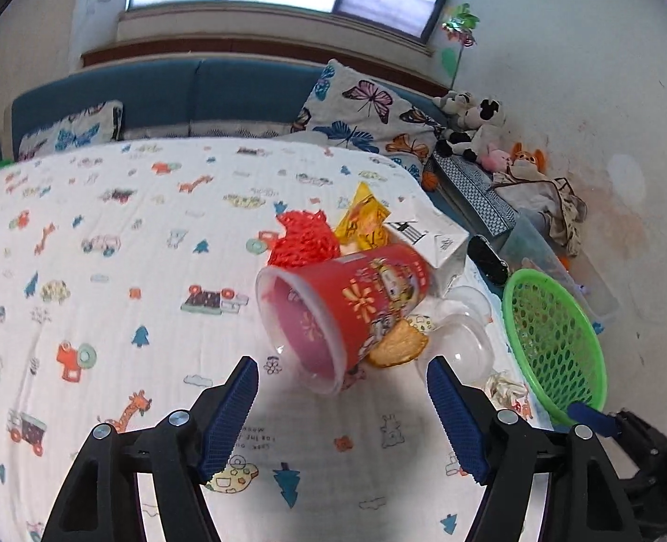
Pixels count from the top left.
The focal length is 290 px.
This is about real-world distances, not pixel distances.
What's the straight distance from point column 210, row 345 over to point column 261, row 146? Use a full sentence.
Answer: As the crow flies, point column 210, row 345 to point column 261, row 146 is 35.5 centimeters.
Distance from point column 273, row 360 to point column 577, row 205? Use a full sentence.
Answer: Between point column 577, row 205 and point column 273, row 360, the distance is 110.0 centimeters.
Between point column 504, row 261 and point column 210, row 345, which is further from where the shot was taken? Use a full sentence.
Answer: Of point column 210, row 345 and point column 504, row 261, the camera is farther from point column 504, row 261.
